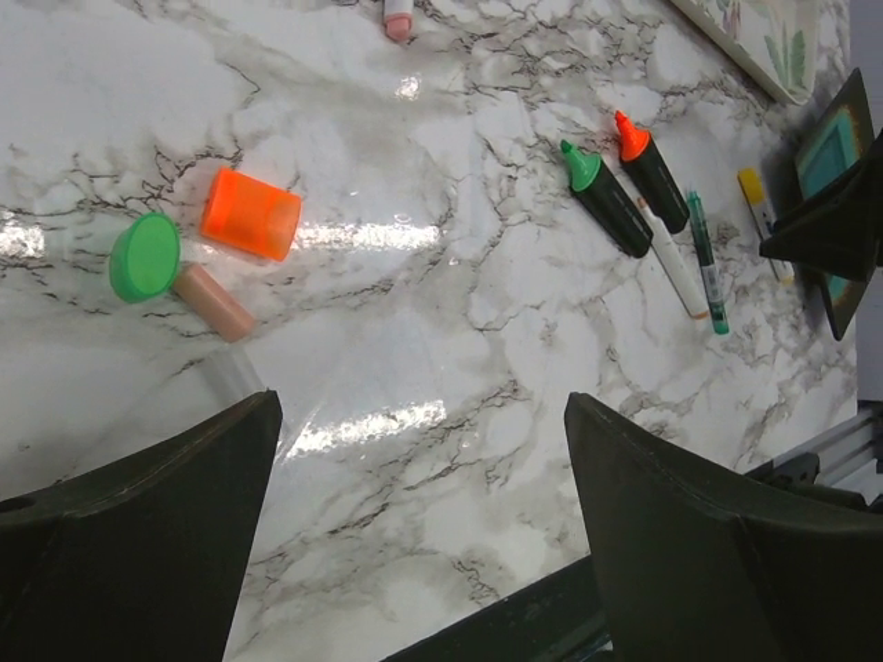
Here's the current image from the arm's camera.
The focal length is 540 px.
* **Euclidean distance to the orange translucent cap at 250,214 from fingertips:** 4 inches.
* **required lateral move for the thin green pen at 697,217:** Right.
* **the thin green pen forward offset from the gripper tips along the gripper's axis:** 10 inches.
